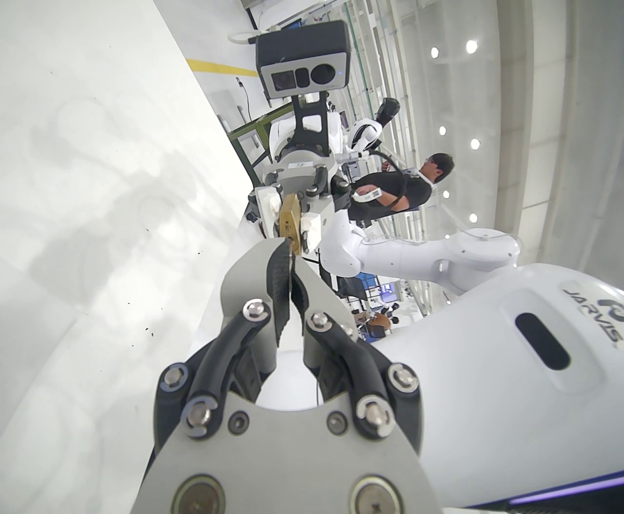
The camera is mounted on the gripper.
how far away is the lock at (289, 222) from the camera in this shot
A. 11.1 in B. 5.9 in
B
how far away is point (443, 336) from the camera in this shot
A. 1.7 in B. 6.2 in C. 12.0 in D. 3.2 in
C
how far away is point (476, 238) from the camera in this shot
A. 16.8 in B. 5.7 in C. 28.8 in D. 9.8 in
A
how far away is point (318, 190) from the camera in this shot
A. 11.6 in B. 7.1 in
B
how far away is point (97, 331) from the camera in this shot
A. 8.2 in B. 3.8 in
A
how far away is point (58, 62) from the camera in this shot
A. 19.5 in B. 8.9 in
B
